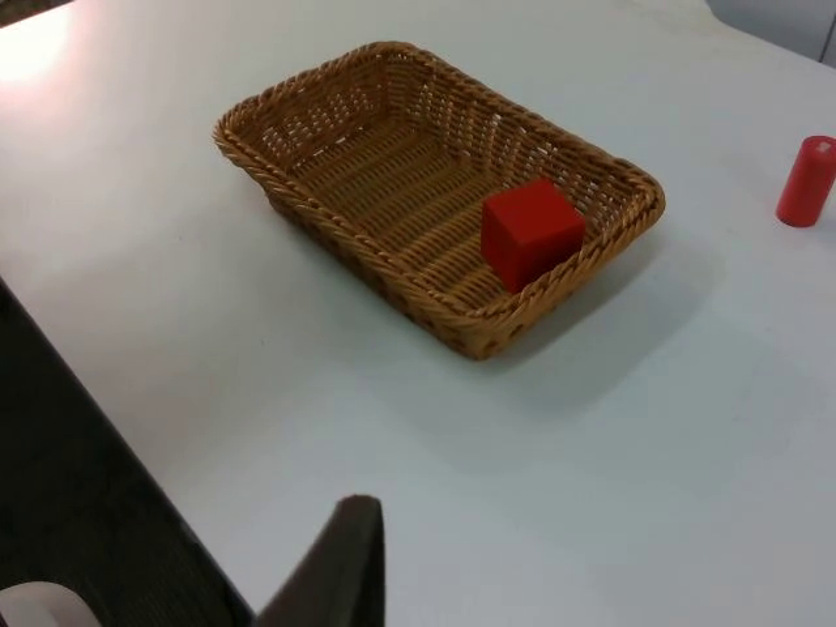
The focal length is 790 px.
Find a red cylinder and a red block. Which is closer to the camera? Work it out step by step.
Red cylinder: pixel (802, 201), depth: about 56.4 cm
Red block: pixel (532, 229), depth: about 48.5 cm
Compare the depths: 48.5 < 56.4
Closer to the camera: red block
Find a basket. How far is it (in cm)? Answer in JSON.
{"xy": [382, 146], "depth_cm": 64.6}
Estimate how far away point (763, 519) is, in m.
0.422
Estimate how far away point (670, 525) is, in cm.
42.1
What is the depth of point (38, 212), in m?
0.621
